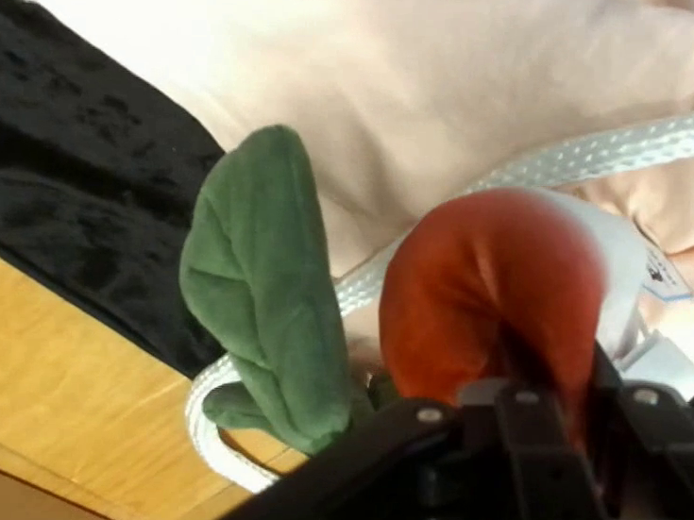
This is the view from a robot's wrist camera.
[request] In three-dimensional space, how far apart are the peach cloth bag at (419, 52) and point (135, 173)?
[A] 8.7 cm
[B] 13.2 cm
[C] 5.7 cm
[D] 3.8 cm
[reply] [B]
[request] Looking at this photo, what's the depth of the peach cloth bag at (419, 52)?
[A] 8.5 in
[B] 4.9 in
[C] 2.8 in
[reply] [A]
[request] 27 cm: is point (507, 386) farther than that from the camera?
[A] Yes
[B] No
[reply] [B]
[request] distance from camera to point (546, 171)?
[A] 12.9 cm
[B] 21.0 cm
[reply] [B]
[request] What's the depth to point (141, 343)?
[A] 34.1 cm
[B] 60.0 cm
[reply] [A]
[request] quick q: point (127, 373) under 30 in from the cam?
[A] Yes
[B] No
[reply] [A]
